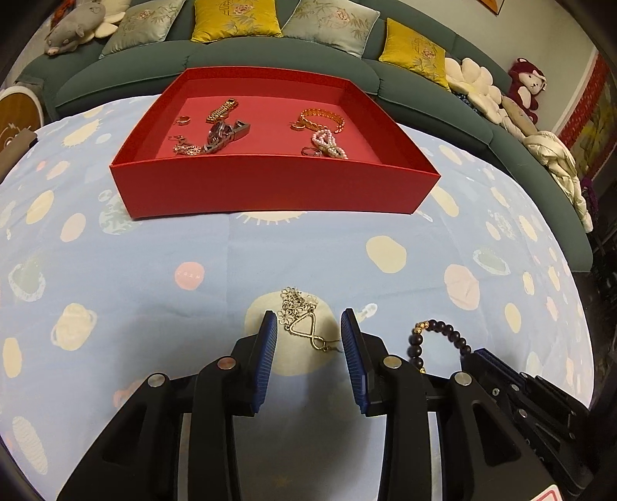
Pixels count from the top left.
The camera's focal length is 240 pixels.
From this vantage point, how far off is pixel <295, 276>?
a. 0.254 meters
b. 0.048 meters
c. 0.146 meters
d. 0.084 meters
c.
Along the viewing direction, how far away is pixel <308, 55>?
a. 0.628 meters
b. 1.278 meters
a.
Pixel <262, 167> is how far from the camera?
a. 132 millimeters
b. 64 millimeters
a.
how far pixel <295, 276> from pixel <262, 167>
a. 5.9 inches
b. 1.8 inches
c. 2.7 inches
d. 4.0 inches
c.
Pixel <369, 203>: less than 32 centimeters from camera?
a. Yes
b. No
a.
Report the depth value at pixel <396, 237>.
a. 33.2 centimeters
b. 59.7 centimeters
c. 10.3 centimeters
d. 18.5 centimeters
d.
